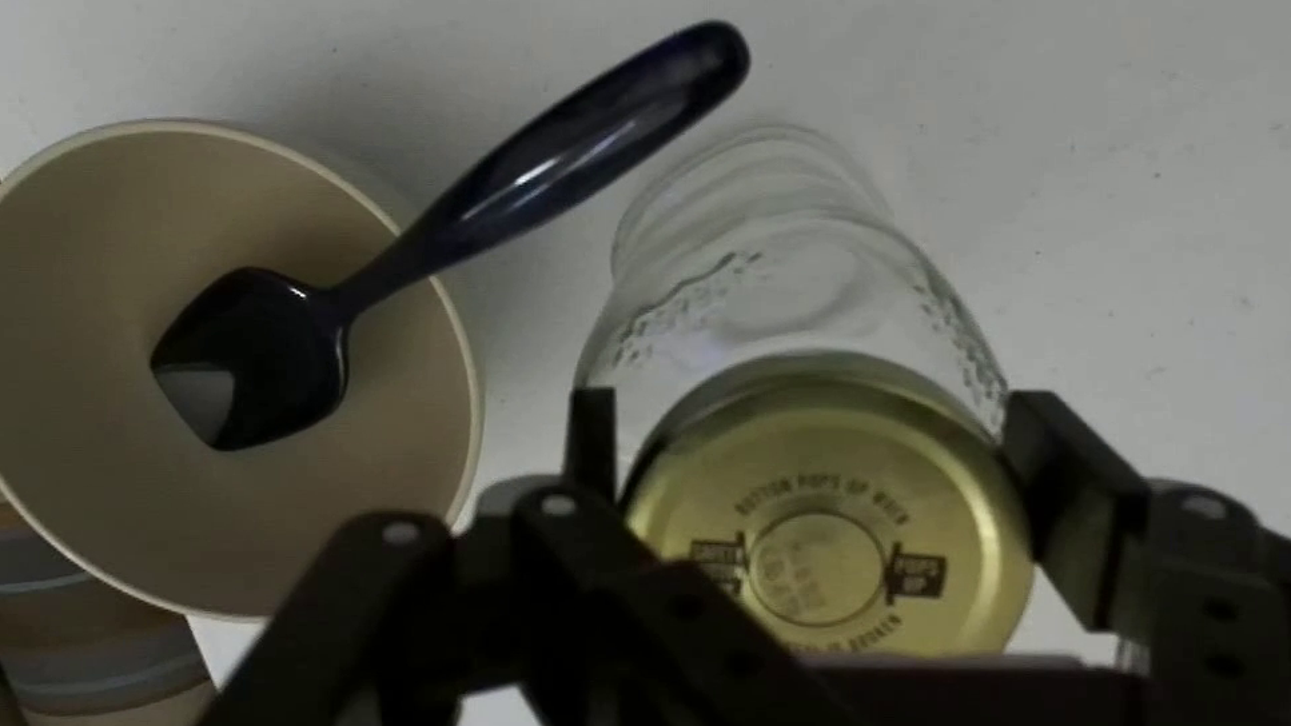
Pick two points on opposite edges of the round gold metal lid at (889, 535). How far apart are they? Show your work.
Actual size ≈ 6.1 cm
Endpoints: (689, 395), (1015, 623)
Apparent size = √((1015 − 689)² + (623 − 395)²) = 398 px
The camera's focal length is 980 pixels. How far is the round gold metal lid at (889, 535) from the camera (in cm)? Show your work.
Depth = focal length × actual size ÷ apparent size = 980 × 6.1 ÷ 398 = 15.0 cm
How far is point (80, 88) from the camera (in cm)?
30.7
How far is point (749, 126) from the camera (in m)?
0.30
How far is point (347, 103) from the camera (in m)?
0.30
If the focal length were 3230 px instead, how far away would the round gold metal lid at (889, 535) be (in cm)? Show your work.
Depth = focal length × actual size ÷ apparent size = 3230 × 6.1 ÷ 398 = 49.5 cm
